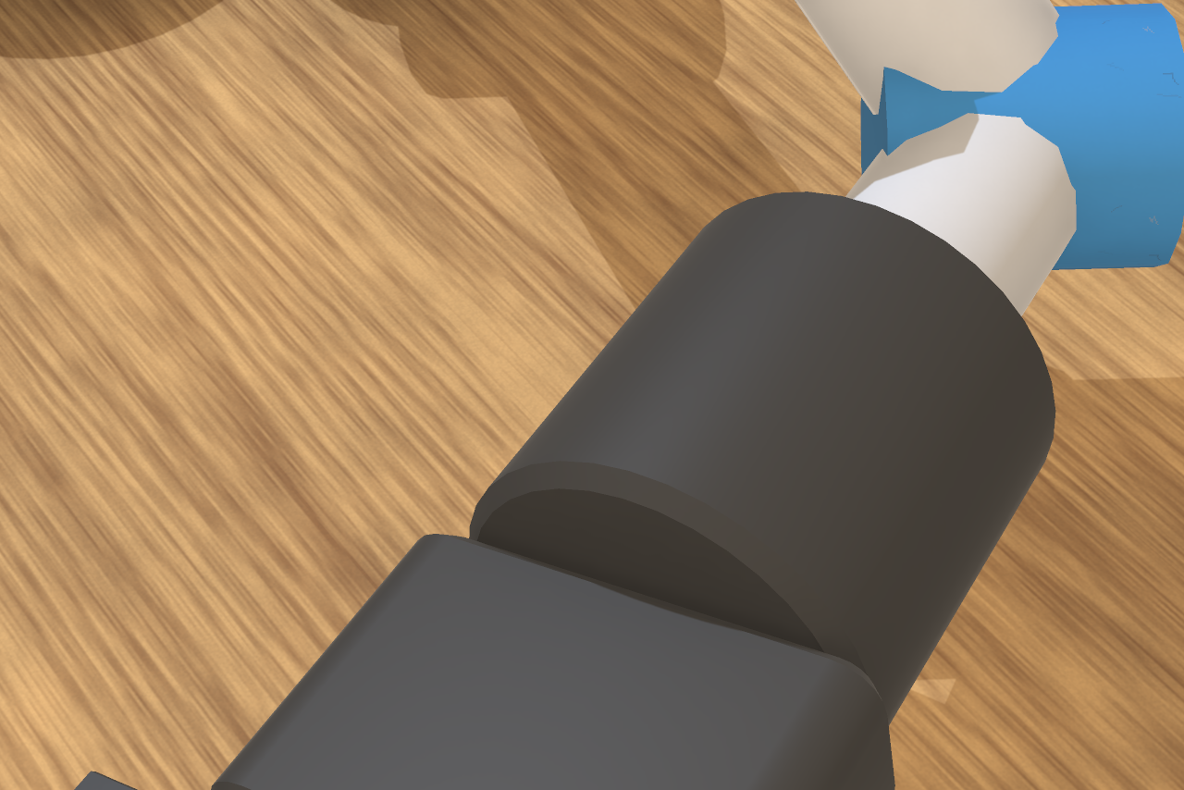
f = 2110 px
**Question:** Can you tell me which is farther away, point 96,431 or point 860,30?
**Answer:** Point 96,431

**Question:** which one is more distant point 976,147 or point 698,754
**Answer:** Point 976,147

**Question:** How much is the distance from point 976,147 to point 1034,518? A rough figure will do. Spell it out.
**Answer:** Ninety-eight millimetres

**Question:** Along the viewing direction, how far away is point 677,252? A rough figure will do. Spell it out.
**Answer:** Five hundred seven millimetres

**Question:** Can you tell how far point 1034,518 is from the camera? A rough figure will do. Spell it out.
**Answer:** Four hundred fifty-four millimetres

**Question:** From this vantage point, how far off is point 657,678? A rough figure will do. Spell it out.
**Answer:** Three hundred ten millimetres

